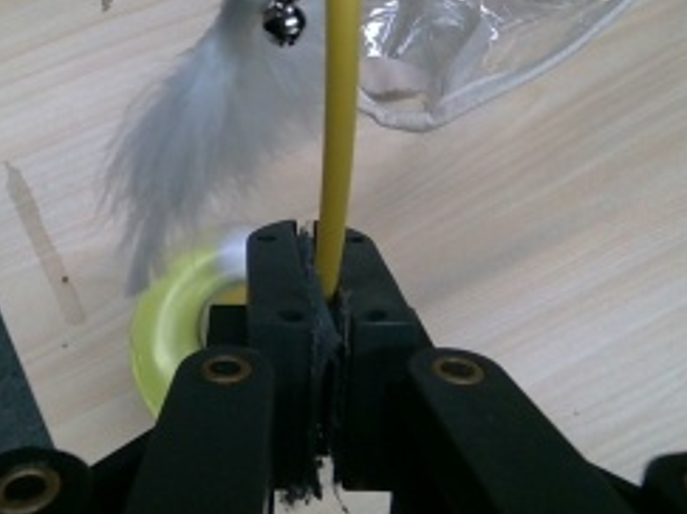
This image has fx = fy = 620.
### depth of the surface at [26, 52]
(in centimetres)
29.9 centimetres

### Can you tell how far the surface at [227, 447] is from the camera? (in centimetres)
6.1 centimetres

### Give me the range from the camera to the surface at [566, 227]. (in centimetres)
33.6 centimetres

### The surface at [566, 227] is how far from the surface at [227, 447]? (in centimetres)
30.4 centimetres

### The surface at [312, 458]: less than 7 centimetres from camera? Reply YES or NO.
NO

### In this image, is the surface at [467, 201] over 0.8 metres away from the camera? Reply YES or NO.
NO

